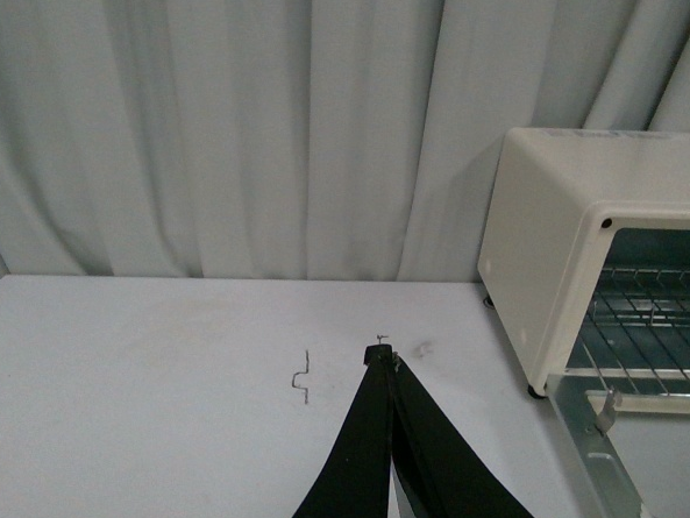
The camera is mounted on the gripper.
Is the spot at pixel <20, 434> set back farther from the camera than the spot at pixel <159, 94>? Reply YES or NO. -> NO
What's the distance to the spot at pixel <45, 4> from the camera position in centimetres? Roughly is fine. Tell me briefly. -> About 41 cm.
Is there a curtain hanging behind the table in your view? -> Yes, a light grey one
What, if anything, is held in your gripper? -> Nothing
Quick one: the oven at pixel <569, 241> or the spot at pixel <109, 369>, which is farther out from the camera? Tell me briefly. -> The spot at pixel <109, 369>, I'd say.
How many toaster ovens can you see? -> You can see one toaster oven.
